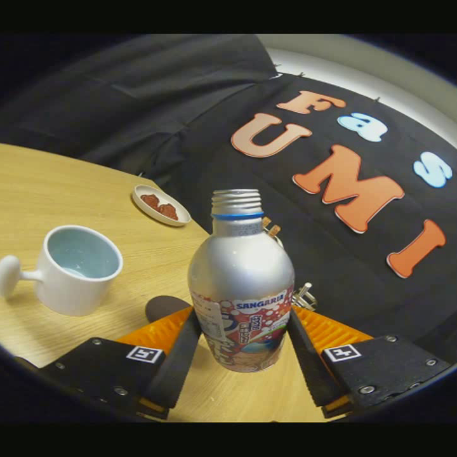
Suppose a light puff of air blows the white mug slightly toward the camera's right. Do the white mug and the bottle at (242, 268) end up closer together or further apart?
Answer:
Closer together
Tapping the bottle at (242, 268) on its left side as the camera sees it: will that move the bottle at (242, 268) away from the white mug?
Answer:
Yes
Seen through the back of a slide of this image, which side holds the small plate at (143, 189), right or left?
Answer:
Right
